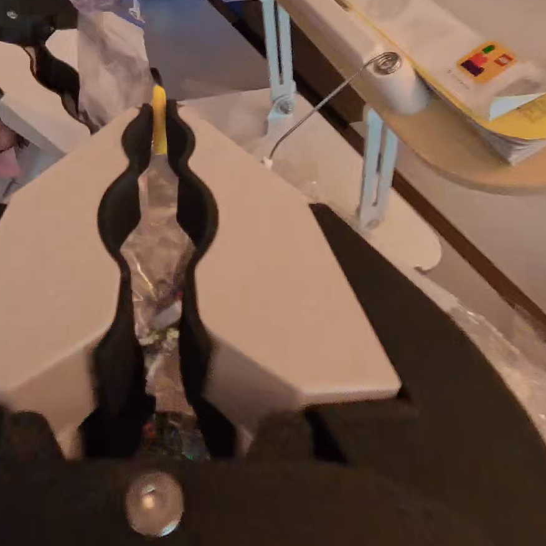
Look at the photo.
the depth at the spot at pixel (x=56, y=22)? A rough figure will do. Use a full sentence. The camera sees the spot at pixel (x=56, y=22) at a depth of 24 cm.
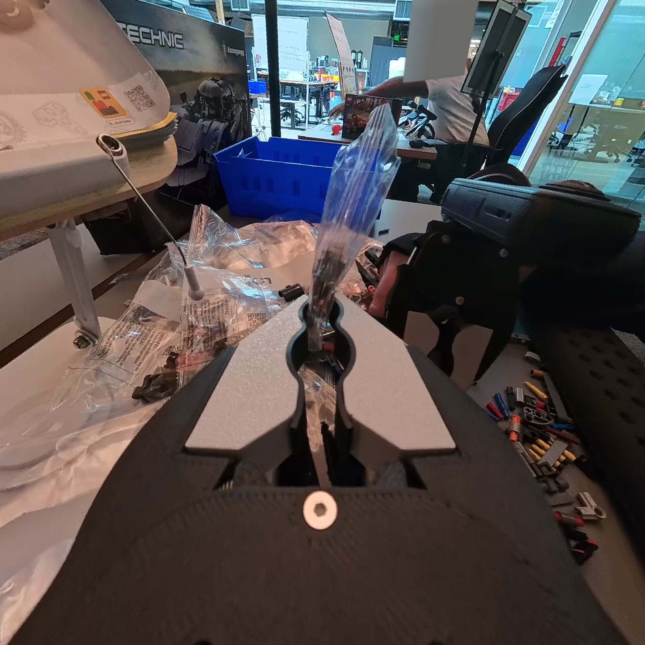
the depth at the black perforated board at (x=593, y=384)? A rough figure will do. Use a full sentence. The camera sees the black perforated board at (x=593, y=384) at a depth of 24 cm.
